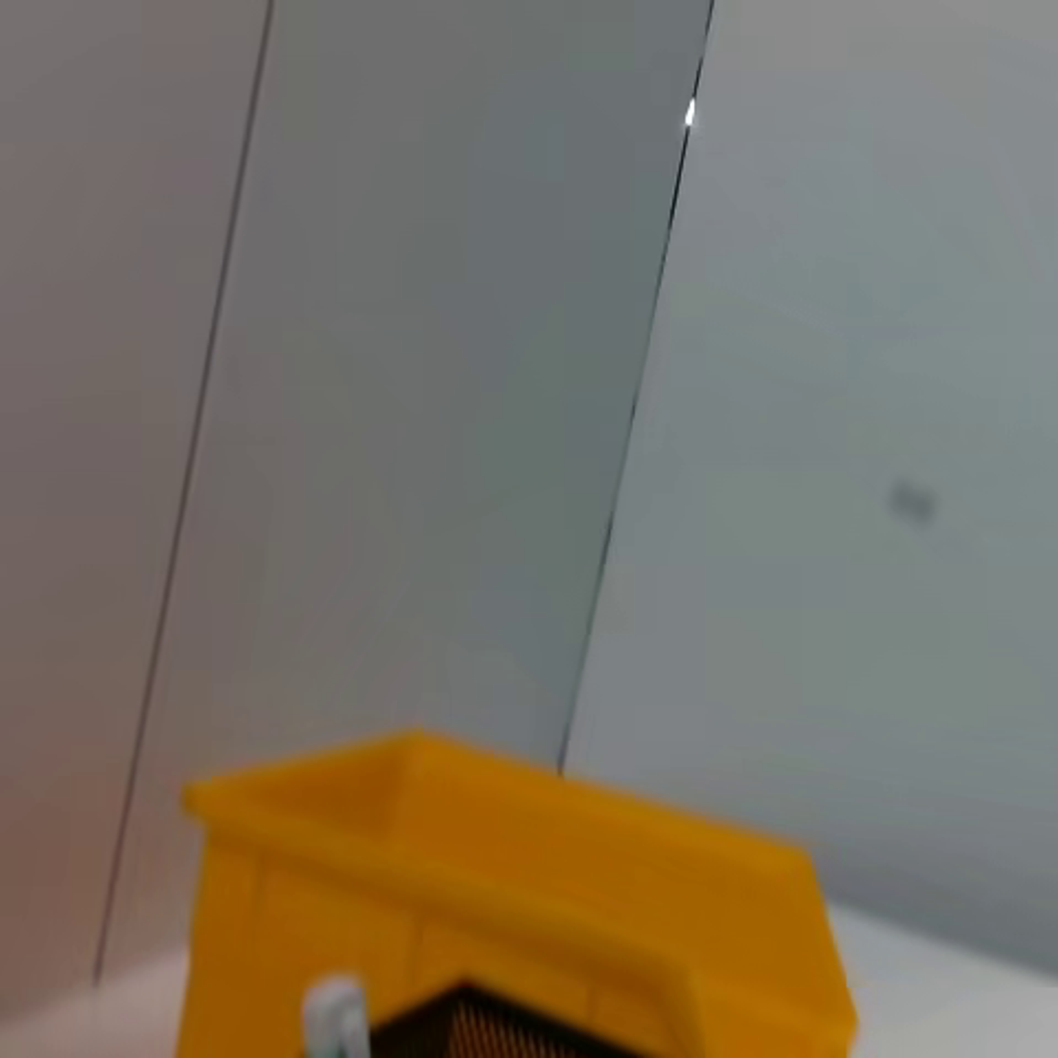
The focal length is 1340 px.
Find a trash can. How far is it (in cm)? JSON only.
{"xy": [508, 915], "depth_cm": 41.3}
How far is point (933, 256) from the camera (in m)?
0.892
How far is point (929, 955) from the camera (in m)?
0.786
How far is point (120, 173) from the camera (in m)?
0.481
